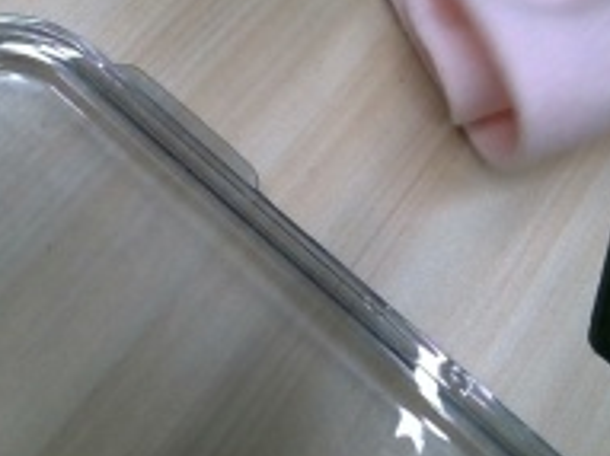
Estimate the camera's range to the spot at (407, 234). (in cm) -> 16.6 cm
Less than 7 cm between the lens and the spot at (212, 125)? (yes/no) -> no
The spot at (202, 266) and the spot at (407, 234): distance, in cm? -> 4.9 cm
